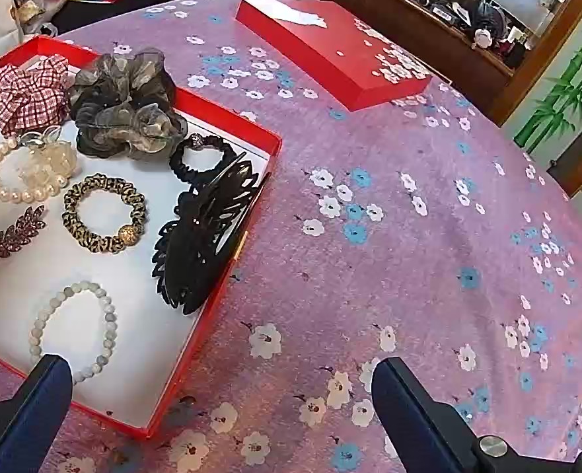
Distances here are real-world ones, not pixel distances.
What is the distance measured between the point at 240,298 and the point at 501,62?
817mm

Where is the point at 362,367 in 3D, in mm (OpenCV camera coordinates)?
(54, 93, 281)

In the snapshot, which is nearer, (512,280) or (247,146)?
(247,146)

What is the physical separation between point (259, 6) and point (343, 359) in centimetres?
48.1

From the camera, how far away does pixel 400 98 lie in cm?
58.1

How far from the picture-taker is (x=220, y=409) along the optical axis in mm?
221

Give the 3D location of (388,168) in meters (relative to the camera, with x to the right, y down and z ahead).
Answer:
(0.112, -0.076, 0.446)

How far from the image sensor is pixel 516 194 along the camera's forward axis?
22.50 inches

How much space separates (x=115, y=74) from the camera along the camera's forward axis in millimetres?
272

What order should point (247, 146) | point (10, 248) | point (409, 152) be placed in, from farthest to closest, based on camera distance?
point (409, 152), point (247, 146), point (10, 248)

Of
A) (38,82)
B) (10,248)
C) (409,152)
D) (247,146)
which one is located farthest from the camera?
(409,152)

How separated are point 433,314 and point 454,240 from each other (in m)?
0.113

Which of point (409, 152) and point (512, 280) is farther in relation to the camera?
point (409, 152)

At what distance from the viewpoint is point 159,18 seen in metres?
0.459

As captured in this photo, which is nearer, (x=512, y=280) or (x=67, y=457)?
(x=67, y=457)

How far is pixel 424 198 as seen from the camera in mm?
440

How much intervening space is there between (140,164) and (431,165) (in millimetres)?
356

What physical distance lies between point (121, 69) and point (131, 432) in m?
0.259

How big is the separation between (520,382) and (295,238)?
0.272m

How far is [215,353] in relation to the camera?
0.242m

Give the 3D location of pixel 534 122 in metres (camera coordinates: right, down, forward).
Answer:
(0.652, -0.295, 0.898)

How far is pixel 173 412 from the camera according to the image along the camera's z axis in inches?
8.22

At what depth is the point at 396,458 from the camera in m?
0.247
